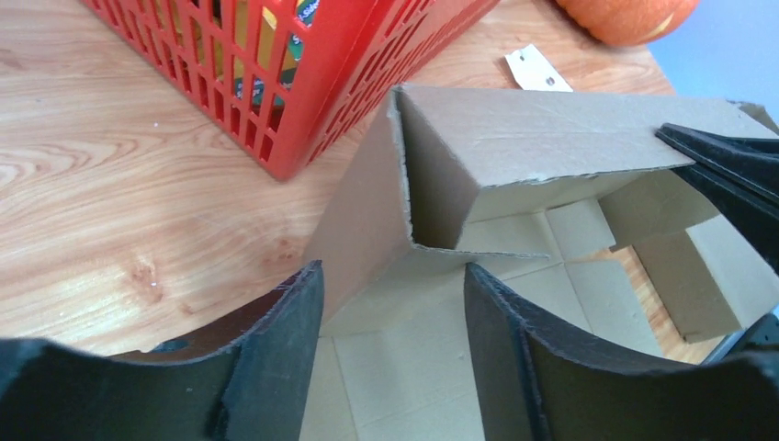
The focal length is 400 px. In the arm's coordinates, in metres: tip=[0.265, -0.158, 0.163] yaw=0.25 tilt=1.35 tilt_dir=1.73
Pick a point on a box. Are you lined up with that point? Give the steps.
Box: pixel (488, 167)
Spot straight below the gripper: (392, 270)
Error right in the image ≈ 0.018 m
Error up in the image ≈ 0.024 m
Image right, in the arm's axes = (cos(yaw), sin(yaw)) = (cos(0.25), sin(0.25)) = (0.969, 0.247)
Image up, in the arm's axes = (-sin(yaw), cos(yaw)) = (-0.247, 0.969)
Move = error right × image right + error up × image up = 0.018 × (0.969, 0.247) + 0.024 × (-0.247, 0.969) = (0.012, 0.028) m
Goal = tip + move = (0.265, -0.158) + (0.012, 0.028) = (0.277, -0.130) m
Length of the move = √(0.012² + 0.028²) = 0.030 m
Lined up (within 0.02 m)? 0.030 ≥ 0.02, so no
